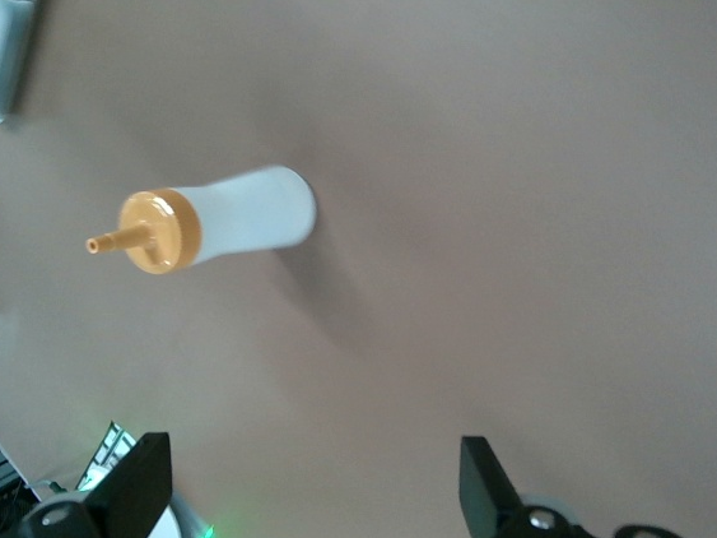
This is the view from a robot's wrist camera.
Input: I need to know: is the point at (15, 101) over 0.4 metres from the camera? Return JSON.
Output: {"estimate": true}
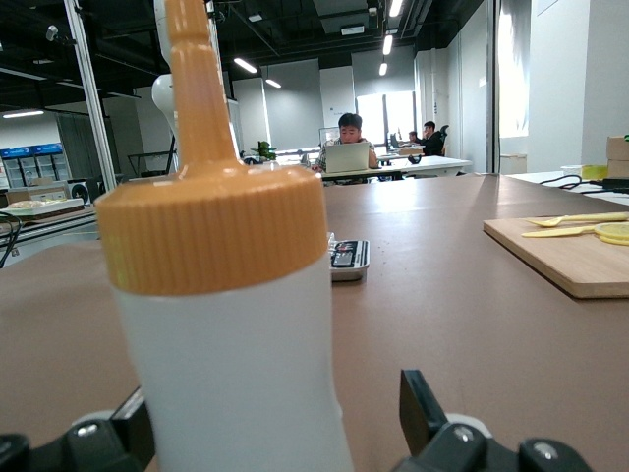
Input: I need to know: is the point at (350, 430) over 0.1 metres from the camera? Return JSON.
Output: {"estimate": true}
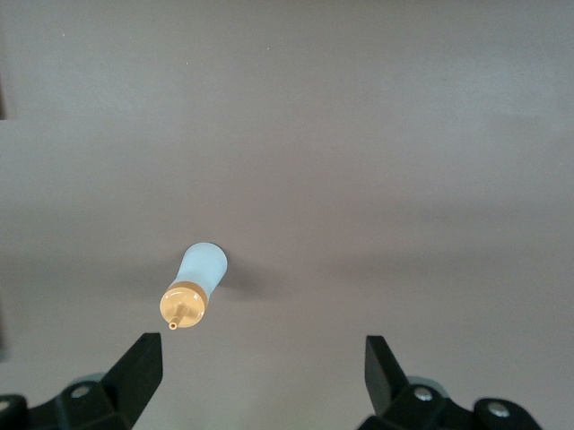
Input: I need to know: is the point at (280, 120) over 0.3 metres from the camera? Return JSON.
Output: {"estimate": true}
